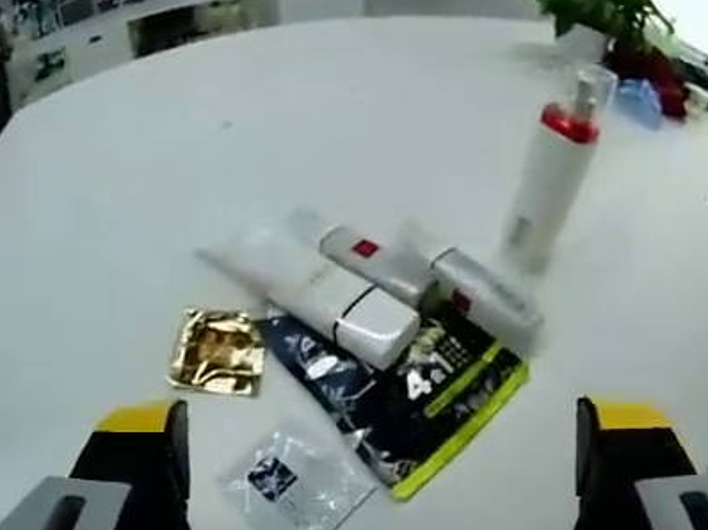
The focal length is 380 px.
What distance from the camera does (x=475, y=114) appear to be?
0.48 metres

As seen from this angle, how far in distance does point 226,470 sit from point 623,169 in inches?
21.68

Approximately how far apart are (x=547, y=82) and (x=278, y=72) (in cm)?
53.0

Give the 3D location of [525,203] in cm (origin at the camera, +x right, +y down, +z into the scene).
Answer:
(12.5, -4.4, 25.3)

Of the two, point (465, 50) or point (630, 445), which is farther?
point (465, 50)

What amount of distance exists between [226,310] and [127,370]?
0.09 metres

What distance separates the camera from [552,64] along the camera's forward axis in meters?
0.74

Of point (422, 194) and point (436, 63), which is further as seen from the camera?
point (436, 63)

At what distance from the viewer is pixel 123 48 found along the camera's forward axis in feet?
5.06

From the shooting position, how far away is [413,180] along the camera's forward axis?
0.36m

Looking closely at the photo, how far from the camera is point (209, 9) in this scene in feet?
8.36

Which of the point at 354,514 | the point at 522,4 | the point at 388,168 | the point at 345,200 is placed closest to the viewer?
the point at 354,514

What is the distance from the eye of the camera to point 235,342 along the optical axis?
0.24 m

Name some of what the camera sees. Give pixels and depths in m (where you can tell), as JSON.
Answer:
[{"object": "round white table", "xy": [123, 196], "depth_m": 0.345}, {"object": "clear sachet", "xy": [290, 486]}, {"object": "red collar", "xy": [570, 123], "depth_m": 0.199}, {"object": "gold sachet", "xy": [216, 351], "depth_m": 0.231}, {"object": "black-and-green packet", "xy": [436, 402], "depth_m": 0.207}]

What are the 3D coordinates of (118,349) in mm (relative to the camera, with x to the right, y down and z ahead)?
(-169, 62, 228)

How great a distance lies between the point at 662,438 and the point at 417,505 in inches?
5.65

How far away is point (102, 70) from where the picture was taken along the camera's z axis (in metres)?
1.55

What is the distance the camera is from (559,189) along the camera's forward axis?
0.746 feet
